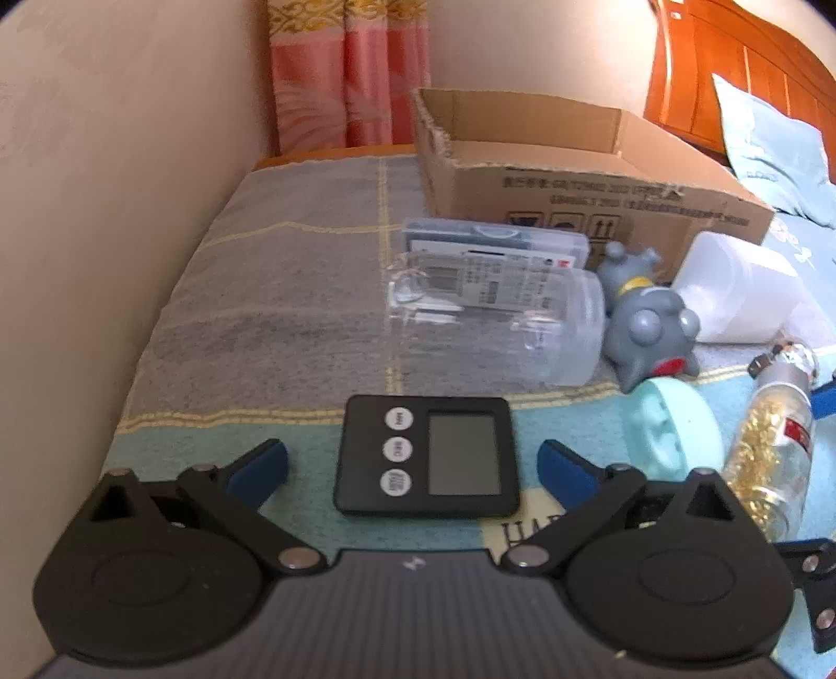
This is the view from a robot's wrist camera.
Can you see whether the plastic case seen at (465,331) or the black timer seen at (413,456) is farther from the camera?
plastic case

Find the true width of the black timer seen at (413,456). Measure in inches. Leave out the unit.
2.7

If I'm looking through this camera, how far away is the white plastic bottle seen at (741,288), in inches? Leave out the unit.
5.9

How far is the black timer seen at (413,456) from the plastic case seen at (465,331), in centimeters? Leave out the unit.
6.4

